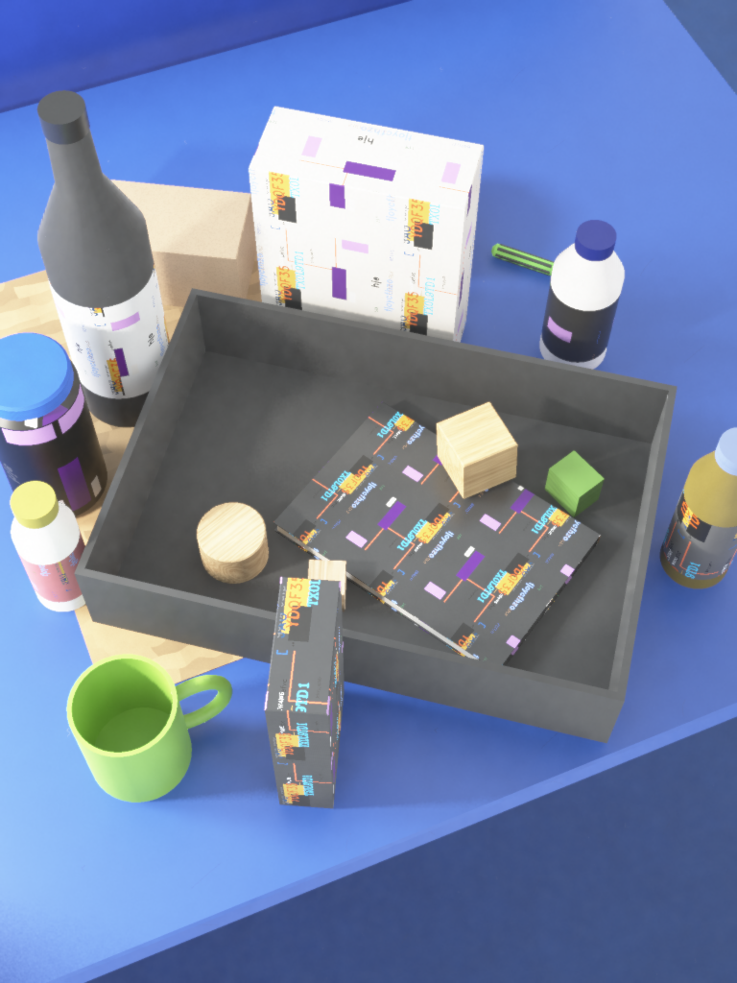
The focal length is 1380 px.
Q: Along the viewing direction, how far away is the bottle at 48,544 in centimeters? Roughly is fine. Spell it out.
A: Ninety-four centimetres
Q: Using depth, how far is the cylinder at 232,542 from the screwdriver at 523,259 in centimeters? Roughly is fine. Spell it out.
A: Thirty-seven centimetres
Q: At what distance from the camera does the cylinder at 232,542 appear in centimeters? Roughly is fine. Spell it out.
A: One hundred centimetres
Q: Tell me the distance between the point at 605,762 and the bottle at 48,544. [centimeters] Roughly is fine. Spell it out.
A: Forty-one centimetres
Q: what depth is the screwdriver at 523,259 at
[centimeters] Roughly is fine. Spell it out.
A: One hundred eighteen centimetres
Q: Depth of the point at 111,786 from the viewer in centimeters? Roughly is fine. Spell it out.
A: Ninety-two centimetres
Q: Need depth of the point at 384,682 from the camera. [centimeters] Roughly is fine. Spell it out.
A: Ninety-seven centimetres
